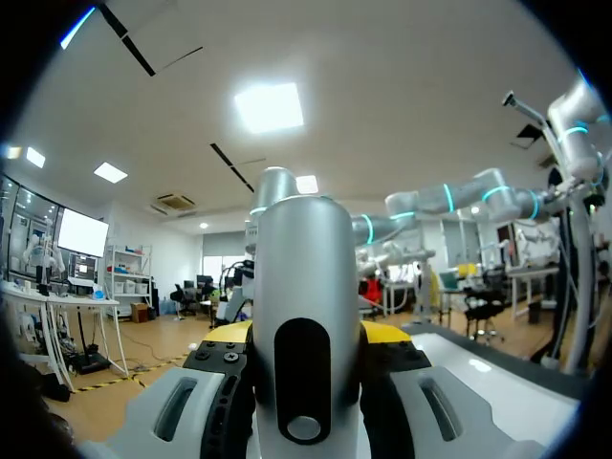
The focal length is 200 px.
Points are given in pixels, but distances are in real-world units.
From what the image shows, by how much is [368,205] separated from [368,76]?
3125 mm

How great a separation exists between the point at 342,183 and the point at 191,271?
4.92m

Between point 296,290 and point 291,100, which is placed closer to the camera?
point 296,290

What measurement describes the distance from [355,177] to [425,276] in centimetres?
203.6

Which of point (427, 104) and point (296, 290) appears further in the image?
point (427, 104)

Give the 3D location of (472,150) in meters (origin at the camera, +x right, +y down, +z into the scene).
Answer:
(2.519, -1.340, 2.185)

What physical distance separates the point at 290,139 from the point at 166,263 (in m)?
4.59

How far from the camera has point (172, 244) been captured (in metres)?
4.66

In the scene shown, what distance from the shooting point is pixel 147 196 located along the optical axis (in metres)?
3.05

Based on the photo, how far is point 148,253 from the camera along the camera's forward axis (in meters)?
3.74

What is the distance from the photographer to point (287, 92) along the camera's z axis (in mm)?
1496

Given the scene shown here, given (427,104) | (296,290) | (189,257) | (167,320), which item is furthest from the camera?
(189,257)

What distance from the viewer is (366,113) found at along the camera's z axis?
1.86 m

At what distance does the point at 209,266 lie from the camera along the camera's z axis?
5241 mm

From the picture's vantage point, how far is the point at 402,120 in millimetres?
1916

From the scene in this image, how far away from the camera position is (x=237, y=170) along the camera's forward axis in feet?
9.32

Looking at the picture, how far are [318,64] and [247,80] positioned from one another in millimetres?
654

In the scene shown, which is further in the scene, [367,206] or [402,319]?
[367,206]

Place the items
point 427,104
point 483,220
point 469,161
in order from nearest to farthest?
1. point 427,104
2. point 469,161
3. point 483,220

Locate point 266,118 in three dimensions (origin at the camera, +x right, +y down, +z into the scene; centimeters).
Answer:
(-45.7, -121.7, 179.0)

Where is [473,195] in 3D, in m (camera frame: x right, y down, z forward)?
(0.581, -0.147, 0.540)

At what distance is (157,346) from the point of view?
1886 millimetres

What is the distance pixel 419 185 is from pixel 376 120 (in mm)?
2116
